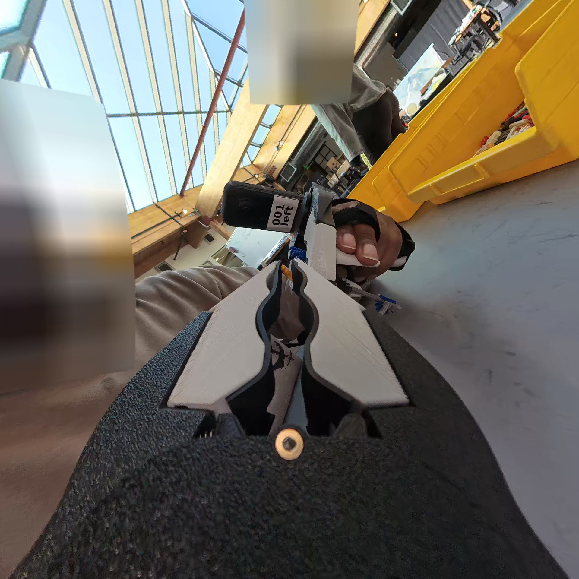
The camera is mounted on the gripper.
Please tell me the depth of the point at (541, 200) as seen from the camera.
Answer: Estimated at 0.220 m.
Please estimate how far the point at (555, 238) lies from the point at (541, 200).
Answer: ~0.063 m
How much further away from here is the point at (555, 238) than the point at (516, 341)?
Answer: 0.027 m, approximately.
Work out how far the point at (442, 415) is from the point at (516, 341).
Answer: Looks like 0.142 m.
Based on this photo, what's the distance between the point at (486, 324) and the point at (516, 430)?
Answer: Roughly 0.078 m.
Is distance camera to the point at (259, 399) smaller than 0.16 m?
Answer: Yes.
